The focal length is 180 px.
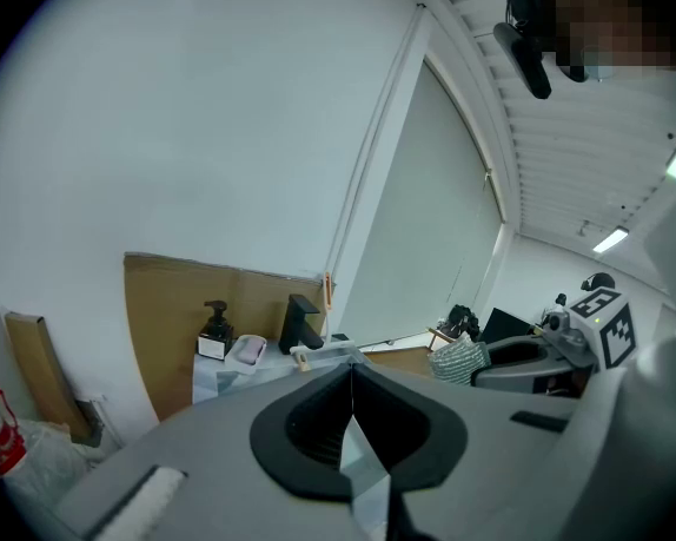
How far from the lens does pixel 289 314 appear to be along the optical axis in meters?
0.46

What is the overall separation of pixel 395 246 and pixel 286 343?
0.85 metres

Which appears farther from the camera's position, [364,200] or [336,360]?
[364,200]

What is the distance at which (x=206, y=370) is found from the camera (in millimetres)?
317

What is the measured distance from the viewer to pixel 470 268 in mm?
2119

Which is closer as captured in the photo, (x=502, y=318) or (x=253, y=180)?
(x=253, y=180)

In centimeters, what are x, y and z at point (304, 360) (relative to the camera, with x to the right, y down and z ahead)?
(-9.6, 25.1, 46.3)

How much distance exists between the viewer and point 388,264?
107.8cm

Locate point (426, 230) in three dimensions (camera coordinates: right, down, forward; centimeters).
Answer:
(64.2, -29.7, 119.2)

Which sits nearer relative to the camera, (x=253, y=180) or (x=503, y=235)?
(x=253, y=180)

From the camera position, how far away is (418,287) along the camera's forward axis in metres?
1.39

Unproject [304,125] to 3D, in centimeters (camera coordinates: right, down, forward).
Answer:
(-9.9, -41.5, 43.0)

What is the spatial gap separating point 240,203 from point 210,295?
25.0cm

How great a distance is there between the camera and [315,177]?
50.0 centimetres

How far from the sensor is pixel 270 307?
0.51m

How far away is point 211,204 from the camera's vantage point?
1.224 feet

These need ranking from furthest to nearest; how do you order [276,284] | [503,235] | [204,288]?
[503,235]
[276,284]
[204,288]

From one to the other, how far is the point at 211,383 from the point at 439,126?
1679 millimetres

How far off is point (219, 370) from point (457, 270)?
2234 mm

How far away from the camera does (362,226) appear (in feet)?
2.03

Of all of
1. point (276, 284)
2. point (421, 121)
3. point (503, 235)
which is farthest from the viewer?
point (503, 235)

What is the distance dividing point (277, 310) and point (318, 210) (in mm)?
334

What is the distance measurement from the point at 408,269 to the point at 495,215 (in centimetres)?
242.7
